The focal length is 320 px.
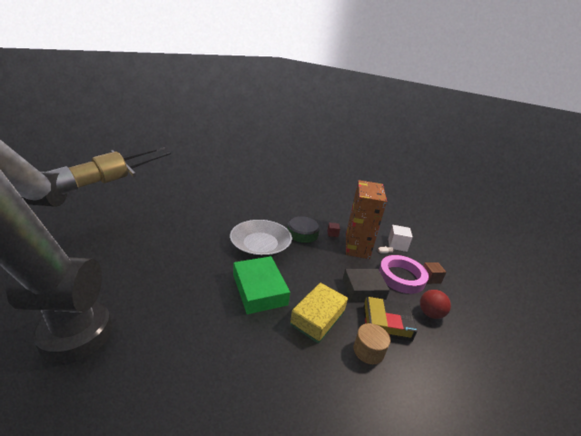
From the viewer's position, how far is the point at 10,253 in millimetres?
355

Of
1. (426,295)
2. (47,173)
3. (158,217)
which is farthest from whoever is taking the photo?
(158,217)

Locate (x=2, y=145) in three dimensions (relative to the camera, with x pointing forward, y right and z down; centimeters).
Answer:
(39.4, -36.0, -9.0)

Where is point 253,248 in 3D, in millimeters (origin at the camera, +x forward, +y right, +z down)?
(770, -90, 74)

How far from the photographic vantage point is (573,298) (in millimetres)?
739

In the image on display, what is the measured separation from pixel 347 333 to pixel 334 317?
0.040 meters

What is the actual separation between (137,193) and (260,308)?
586 millimetres

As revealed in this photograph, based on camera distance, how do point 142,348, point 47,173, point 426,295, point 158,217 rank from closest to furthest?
point 142,348 < point 426,295 < point 47,173 < point 158,217

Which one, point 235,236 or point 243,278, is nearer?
point 243,278

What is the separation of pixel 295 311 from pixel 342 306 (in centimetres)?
9.5

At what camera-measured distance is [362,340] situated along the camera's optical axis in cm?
52.6

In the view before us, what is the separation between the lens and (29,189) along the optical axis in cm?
56.5

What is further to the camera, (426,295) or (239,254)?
(239,254)

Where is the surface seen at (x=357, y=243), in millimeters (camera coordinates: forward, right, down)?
(771, 163, 63)

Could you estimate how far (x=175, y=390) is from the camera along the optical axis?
1.519ft

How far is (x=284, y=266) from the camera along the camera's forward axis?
0.730m

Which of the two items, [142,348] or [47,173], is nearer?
[142,348]

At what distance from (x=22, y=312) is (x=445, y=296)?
0.774 m

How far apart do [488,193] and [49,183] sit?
1412 mm

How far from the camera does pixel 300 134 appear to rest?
167.3 cm

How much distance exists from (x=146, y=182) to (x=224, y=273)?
522 millimetres

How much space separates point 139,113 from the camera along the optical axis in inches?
67.39

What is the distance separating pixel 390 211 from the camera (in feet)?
3.361
